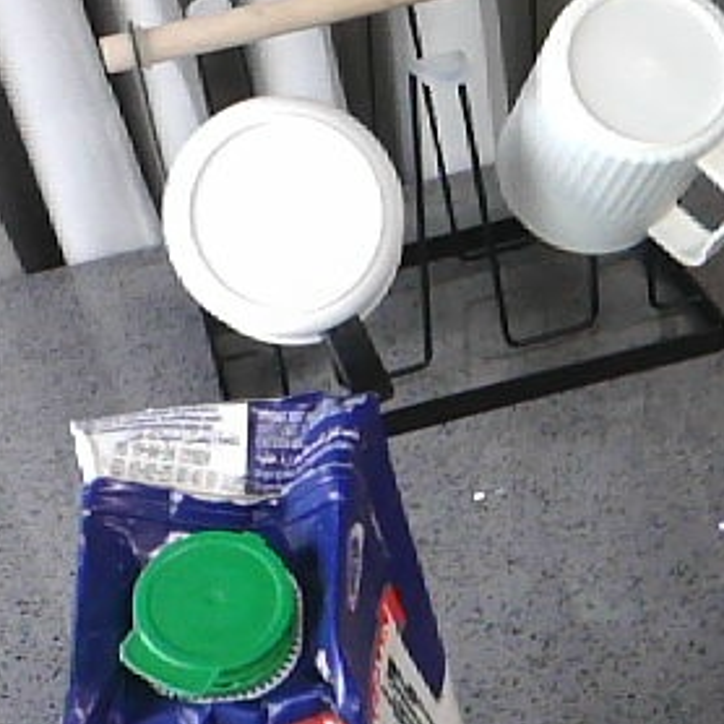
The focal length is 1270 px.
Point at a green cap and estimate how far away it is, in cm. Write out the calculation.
Location: (220, 602)
Opposite edges: (210, 532), (210, 701)
Size in pixels = 701 - 532 = 169 px
Actual size ≈ 3.4 cm
Depth = focal length * actual size / size in pixels = 1270 * 3.4 / 169 = 25.6 cm
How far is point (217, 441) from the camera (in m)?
0.271
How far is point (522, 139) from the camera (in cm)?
51.8
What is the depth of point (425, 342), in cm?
61.3
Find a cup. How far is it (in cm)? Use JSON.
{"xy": [631, 102], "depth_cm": 47.2}
